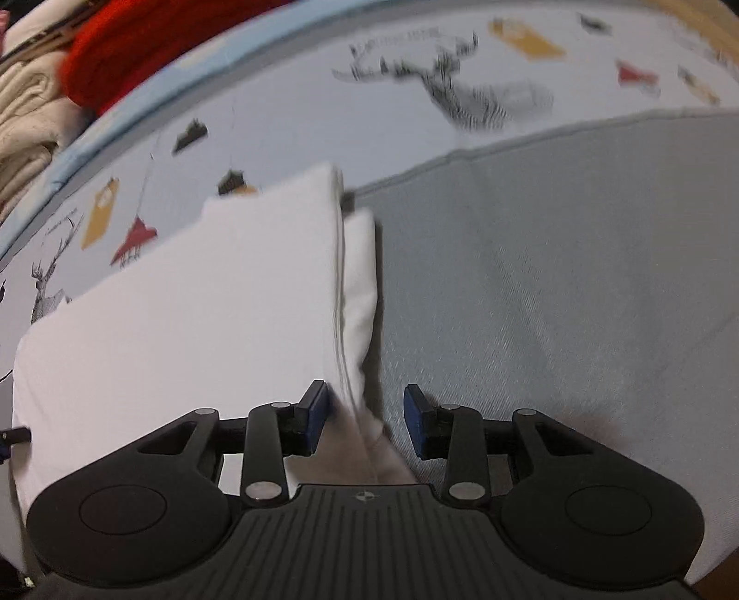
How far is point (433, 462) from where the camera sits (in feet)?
0.496

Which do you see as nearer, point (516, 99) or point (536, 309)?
point (536, 309)

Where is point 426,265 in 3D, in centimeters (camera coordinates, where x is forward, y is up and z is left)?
(21.0, 2.7, -3.7)

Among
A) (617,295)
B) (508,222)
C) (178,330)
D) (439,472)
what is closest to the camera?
(439,472)

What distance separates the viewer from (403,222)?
0.744ft

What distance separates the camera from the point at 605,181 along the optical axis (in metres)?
0.200

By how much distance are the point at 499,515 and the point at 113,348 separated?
31.9cm

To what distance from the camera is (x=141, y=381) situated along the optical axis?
0.226m

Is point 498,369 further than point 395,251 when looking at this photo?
No

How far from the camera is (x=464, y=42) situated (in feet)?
1.014

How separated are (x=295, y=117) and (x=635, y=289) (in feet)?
1.101

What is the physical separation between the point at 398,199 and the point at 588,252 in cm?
13.5

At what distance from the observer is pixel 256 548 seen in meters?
0.042

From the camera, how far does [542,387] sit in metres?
0.166

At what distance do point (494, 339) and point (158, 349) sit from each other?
0.777 feet

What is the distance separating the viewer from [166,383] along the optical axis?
203 mm

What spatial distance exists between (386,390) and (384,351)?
0.072 ft

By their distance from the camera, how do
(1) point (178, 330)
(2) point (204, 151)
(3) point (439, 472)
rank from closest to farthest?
(3) point (439, 472) → (1) point (178, 330) → (2) point (204, 151)

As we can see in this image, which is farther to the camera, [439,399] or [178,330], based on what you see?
[178,330]

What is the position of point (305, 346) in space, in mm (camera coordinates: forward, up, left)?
(179, -19, 31)

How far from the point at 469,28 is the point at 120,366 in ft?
1.793

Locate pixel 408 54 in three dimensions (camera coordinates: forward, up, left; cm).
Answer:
(31.8, 29.6, -4.9)

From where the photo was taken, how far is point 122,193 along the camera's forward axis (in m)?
0.365
